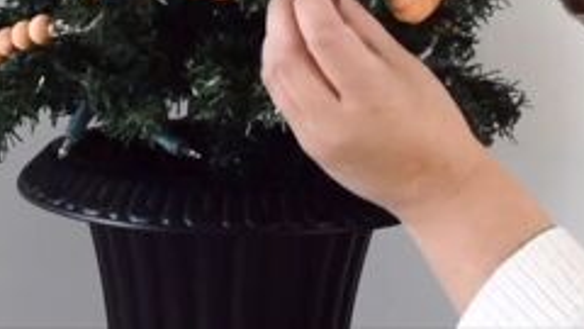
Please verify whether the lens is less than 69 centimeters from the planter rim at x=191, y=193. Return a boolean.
false

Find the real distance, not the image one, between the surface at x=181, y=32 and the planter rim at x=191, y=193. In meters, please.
Approximately 0.096 meters.

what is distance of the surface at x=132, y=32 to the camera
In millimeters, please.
1526 millimeters from the camera.

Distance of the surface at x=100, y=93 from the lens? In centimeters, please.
About 152.8 centimeters.

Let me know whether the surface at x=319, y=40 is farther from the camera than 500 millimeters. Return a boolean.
true

